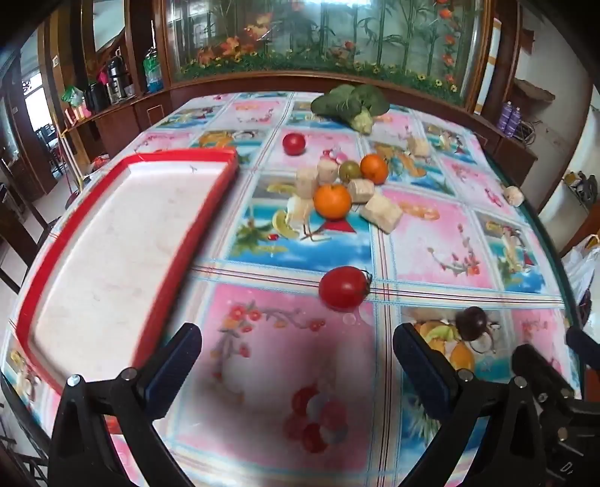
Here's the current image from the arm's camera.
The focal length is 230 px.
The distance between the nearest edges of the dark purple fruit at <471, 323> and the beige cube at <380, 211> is 9.5 centimetres.
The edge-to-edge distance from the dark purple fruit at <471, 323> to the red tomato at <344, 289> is 8.6 centimetres.
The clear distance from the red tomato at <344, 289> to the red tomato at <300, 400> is 5.2 centimetres.
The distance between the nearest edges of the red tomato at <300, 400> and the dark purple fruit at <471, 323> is 11.9 centimetres.
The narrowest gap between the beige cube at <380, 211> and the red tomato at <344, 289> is 6.7 centimetres.
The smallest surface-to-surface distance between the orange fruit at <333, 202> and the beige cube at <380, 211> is 1.0 centimetres.
